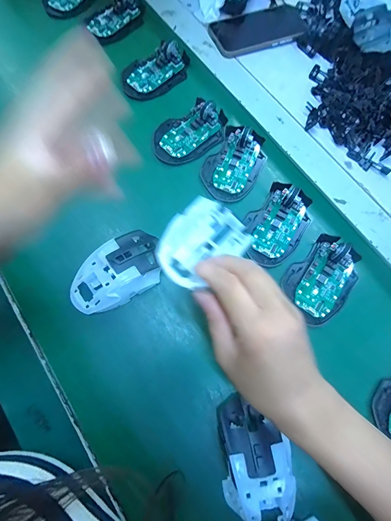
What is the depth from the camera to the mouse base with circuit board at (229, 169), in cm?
37.5
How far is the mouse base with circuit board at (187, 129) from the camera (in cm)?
38.6
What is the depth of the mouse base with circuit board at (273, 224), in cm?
35.4
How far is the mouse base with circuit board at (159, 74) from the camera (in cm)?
42.2
